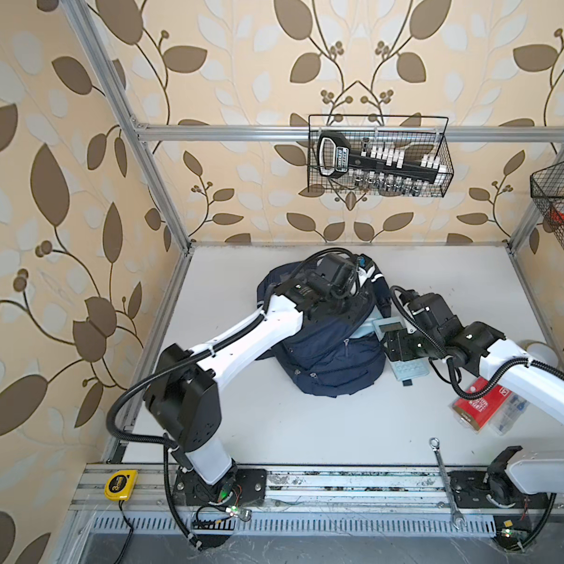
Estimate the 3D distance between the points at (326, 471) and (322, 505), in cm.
6.7
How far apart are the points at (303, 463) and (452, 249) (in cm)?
84.4
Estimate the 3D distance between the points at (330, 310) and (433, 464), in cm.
44.8
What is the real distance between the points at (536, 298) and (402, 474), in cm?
73.9
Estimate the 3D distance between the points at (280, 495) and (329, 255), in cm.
53.3
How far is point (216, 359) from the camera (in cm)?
47.4
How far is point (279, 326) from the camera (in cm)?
53.9
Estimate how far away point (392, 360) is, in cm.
74.6
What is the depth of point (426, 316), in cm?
63.5
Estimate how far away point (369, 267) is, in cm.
73.8
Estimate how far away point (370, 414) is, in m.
0.859
